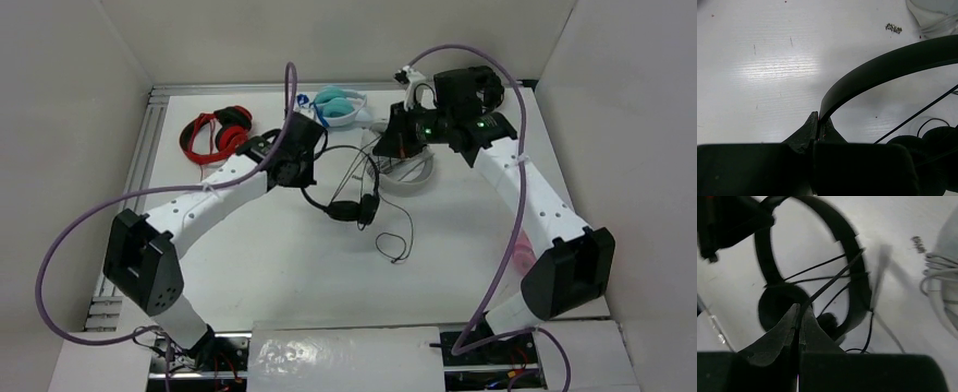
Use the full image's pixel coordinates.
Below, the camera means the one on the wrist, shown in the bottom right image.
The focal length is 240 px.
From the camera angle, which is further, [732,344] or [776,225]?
[732,344]

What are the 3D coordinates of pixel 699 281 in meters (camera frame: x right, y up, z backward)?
(-0.301, 0.028, -0.547)

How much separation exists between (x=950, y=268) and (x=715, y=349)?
1.542ft

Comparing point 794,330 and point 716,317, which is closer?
point 794,330

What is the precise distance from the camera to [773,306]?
291mm

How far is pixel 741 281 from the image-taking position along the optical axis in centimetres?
49.5

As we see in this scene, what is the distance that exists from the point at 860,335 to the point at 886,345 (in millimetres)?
42

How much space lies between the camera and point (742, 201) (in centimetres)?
23.1

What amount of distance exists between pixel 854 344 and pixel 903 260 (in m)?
0.15

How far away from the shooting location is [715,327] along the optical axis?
1.694ft

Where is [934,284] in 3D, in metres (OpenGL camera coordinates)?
(0.127, 0.012, -0.297)

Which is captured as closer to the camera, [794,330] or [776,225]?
[794,330]

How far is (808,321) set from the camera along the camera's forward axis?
0.11 metres

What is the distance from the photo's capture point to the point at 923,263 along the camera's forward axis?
35.8cm

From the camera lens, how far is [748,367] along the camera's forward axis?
40mm

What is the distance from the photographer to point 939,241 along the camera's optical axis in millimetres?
293

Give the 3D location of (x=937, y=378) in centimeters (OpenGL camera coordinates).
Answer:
(1.4, -1.1, -3.3)

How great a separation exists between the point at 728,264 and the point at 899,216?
14.17 inches

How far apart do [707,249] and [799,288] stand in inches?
4.53

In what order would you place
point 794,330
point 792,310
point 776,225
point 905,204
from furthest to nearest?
1. point 776,225
2. point 905,204
3. point 792,310
4. point 794,330

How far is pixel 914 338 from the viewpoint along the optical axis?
36.1cm

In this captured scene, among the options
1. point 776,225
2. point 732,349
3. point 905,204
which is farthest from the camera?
point 732,349

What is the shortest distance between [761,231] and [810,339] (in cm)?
23.9
